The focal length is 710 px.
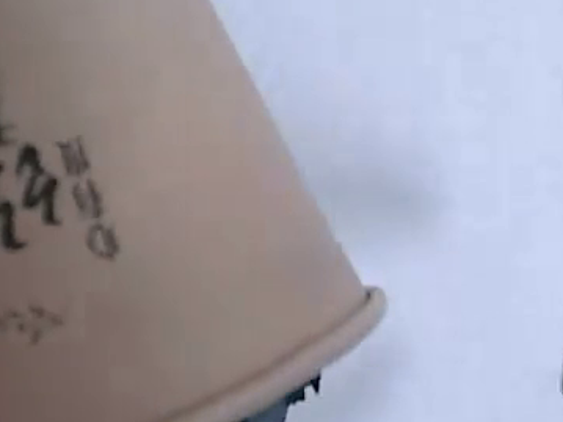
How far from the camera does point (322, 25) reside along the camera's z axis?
154 millimetres

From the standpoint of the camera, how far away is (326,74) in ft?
0.506

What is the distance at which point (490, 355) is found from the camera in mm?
163

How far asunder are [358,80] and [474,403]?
79 mm

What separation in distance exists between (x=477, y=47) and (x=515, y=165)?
29mm

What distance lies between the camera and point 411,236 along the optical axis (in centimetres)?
15.8

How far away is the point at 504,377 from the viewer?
0.536 feet

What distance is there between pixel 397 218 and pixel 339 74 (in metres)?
0.035

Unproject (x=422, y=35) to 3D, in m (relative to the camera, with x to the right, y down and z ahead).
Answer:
(0.032, -0.040, 0.159)

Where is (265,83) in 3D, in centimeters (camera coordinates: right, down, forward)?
(-0.3, -2.7, 15.1)

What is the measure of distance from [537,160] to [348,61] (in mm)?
52

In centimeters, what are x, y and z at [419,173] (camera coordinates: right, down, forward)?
(3.1, -0.9, 15.9)

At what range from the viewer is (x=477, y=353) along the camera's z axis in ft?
0.531

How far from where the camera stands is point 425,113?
0.521 feet

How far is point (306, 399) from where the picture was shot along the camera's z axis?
6.05 inches

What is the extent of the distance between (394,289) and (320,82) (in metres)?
0.049

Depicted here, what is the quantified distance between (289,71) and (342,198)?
30 millimetres

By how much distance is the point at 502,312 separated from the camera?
16.3cm
